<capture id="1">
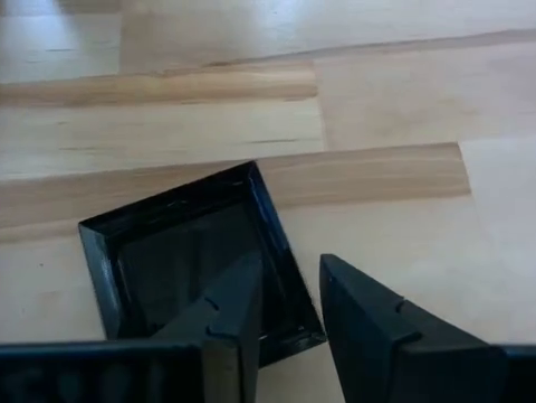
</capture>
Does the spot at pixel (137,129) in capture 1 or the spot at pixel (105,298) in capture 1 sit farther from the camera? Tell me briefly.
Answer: The spot at pixel (137,129) in capture 1, by depth.
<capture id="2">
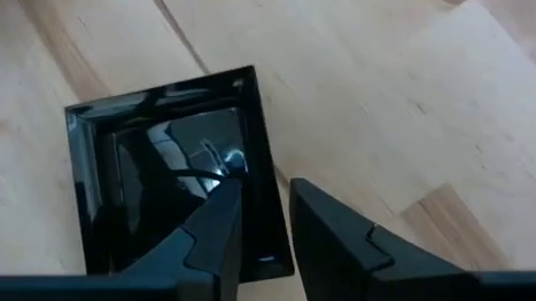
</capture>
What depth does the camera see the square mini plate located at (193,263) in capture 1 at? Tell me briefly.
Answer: 12.1 centimetres from the camera.
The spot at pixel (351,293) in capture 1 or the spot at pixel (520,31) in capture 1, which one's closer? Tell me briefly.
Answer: Closer: the spot at pixel (351,293) in capture 1
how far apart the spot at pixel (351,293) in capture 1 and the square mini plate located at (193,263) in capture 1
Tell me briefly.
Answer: I get 6.1 centimetres.
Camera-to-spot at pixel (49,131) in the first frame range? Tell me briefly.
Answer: 14.3 centimetres.
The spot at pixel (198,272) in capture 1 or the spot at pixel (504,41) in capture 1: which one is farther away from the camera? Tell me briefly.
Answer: It's the spot at pixel (504,41) in capture 1.
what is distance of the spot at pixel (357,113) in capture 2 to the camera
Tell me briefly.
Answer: Depth: 12.8 centimetres.
